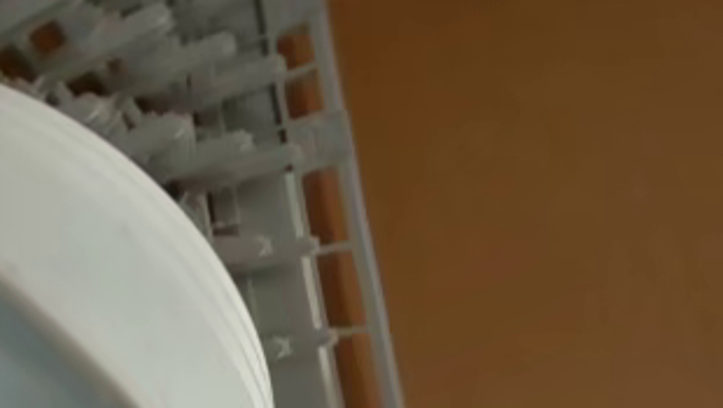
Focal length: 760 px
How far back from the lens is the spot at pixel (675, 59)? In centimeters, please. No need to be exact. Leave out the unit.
55
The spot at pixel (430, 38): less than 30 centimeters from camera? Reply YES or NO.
NO
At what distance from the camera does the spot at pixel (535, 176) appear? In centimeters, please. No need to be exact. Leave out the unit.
58
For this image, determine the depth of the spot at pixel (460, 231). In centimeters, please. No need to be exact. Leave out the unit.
60
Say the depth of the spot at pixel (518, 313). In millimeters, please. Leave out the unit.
578
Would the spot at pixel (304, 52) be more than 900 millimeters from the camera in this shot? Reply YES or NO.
NO
